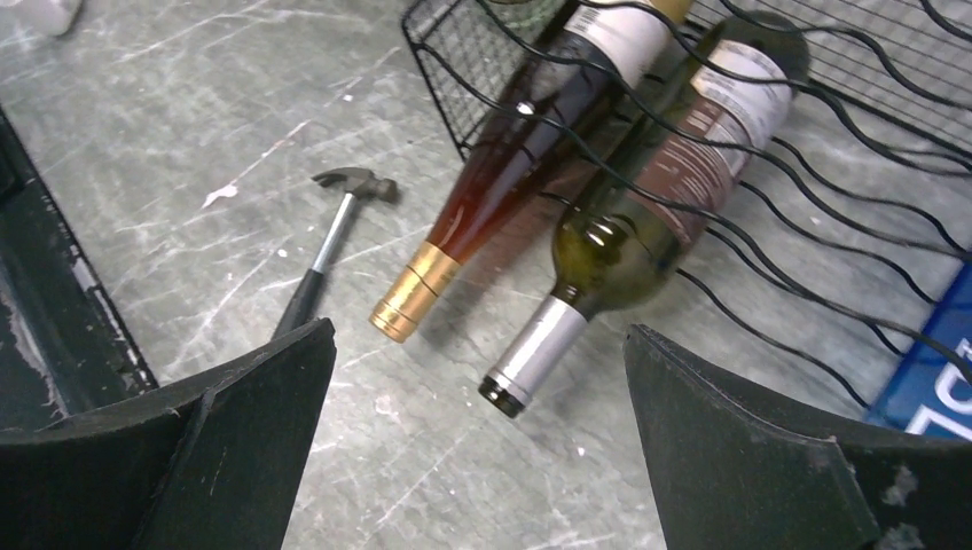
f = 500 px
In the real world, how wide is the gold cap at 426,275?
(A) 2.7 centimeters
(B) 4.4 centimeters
(A) 2.7 centimeters

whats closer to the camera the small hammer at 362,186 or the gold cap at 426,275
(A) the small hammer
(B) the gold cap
(B) the gold cap

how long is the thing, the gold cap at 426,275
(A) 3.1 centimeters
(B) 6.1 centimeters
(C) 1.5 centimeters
(B) 6.1 centimeters

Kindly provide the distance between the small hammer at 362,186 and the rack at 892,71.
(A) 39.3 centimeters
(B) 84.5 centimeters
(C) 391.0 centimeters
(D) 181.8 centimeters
(A) 39.3 centimeters

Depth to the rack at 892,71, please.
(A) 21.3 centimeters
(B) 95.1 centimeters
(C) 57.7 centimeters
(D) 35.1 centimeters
(D) 35.1 centimeters

